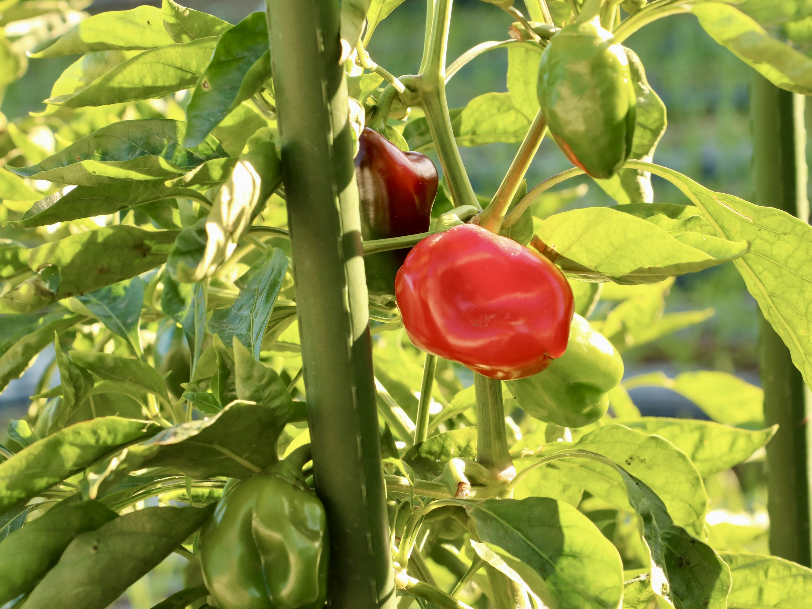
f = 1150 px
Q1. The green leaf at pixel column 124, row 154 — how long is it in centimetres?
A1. approximately 9.3 cm

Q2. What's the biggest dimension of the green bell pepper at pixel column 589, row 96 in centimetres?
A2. approximately 5.9 cm

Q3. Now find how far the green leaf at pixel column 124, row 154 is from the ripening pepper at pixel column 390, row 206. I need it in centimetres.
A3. approximately 12.2 cm

